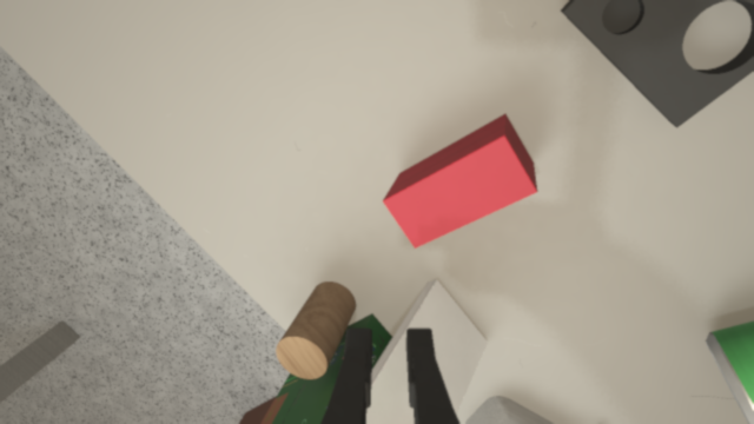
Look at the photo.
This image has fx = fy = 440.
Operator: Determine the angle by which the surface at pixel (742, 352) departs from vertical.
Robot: 10 degrees.
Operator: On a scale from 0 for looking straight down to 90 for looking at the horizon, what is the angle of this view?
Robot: 30 degrees.
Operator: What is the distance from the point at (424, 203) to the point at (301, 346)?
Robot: 4.9 in.
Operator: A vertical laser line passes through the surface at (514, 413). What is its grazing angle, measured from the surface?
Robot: 0 degrees.
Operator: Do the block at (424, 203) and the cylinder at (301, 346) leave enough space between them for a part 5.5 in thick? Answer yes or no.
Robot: No.
